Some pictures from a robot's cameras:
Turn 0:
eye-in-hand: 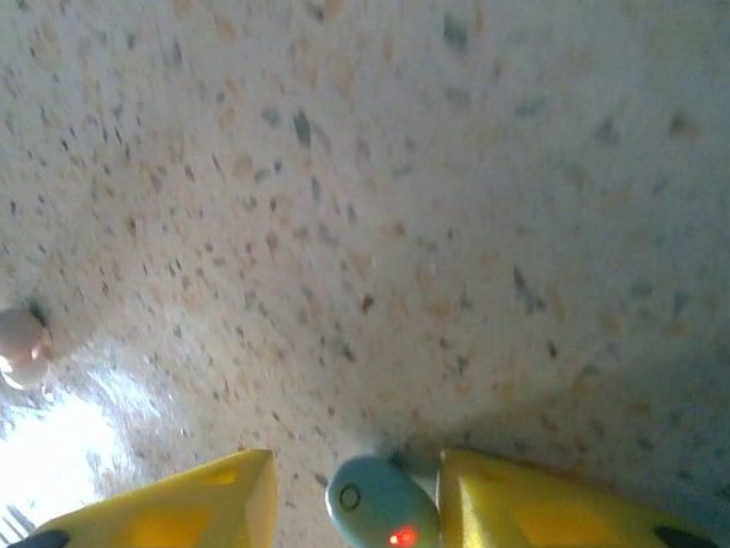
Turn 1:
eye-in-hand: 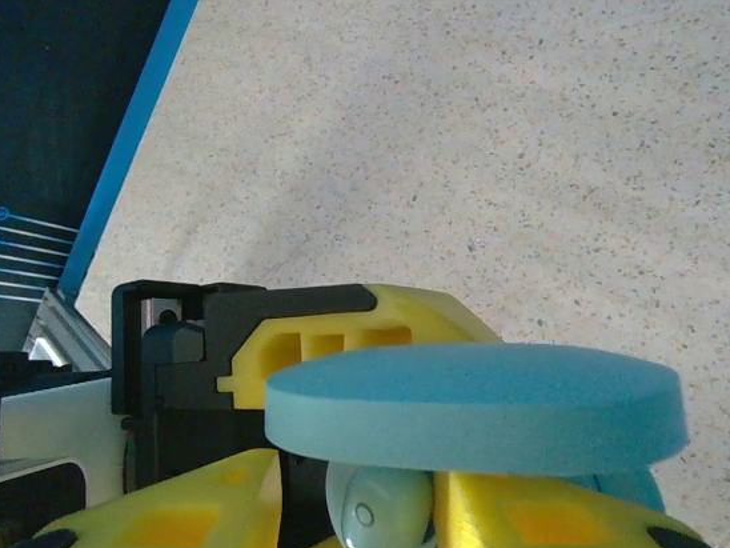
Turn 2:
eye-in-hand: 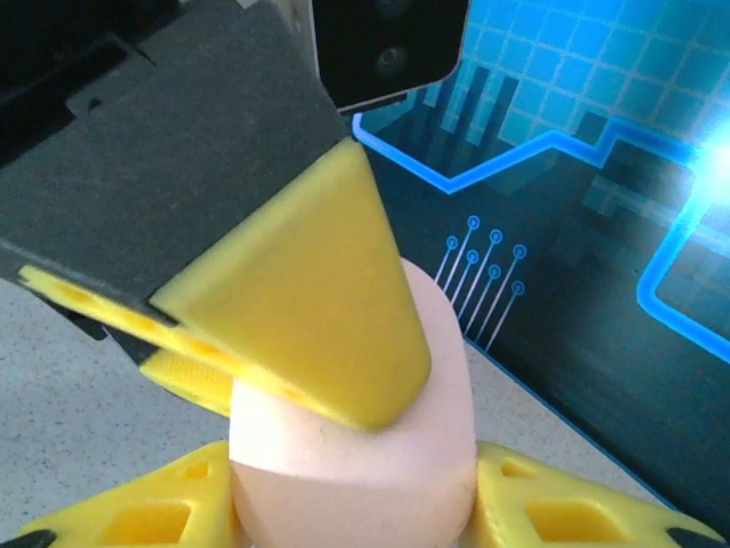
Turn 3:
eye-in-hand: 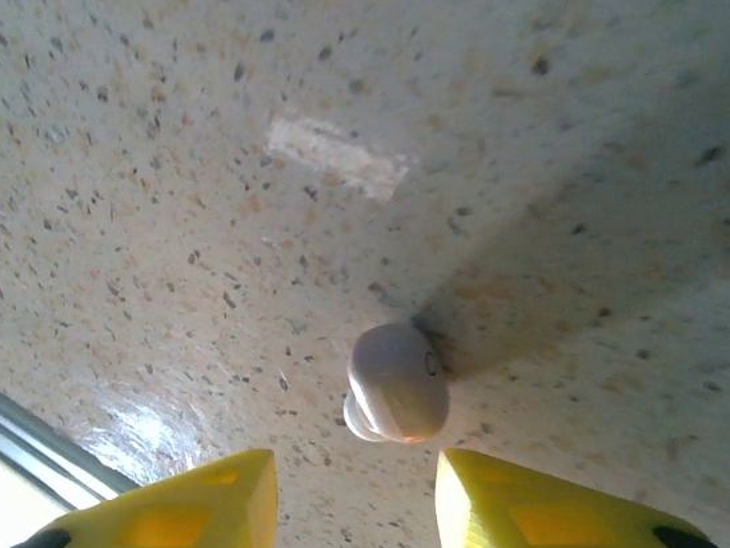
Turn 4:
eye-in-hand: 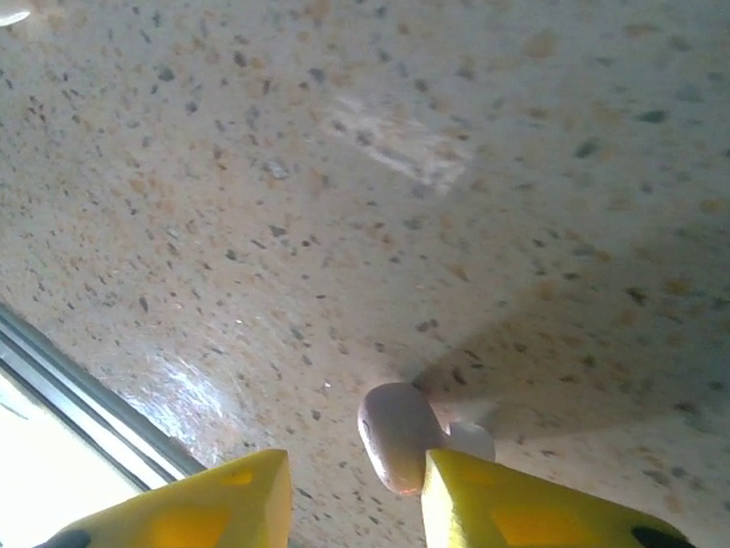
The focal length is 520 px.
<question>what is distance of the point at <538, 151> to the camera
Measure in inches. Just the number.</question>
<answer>2.8</answer>
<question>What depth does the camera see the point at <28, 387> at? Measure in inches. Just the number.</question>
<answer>10.1</answer>
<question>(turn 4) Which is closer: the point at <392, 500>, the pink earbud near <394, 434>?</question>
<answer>pink earbud near <394, 434></answer>
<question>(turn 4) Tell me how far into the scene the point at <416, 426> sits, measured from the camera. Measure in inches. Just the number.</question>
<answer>3.8</answer>
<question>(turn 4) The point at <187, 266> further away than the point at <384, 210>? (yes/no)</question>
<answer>yes</answer>
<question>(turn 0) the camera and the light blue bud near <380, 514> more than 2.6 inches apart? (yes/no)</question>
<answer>yes</answer>
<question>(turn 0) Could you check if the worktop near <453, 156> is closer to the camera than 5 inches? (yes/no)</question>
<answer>yes</answer>
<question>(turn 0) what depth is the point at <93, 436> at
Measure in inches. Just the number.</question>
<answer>6.4</answer>
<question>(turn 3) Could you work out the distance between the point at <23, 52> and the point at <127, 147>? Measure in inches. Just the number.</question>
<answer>1.1</answer>
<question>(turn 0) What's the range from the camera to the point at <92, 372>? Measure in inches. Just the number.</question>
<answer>5.7</answer>
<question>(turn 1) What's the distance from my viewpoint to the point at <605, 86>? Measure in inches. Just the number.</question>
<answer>13.8</answer>
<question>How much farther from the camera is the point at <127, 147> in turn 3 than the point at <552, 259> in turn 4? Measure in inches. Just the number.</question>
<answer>0.9</answer>
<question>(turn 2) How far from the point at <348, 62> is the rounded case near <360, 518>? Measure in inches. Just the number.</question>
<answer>4.2</answer>
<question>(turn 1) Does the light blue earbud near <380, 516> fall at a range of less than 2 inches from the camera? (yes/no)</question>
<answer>no</answer>
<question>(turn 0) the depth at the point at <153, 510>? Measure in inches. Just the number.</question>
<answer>2.7</answer>
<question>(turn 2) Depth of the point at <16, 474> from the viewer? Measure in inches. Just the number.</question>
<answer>13.7</answer>
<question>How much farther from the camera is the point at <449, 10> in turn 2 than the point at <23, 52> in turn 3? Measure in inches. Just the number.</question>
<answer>1.2</answer>
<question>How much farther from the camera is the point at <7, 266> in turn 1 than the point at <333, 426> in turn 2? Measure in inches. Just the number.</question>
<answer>22.6</answer>
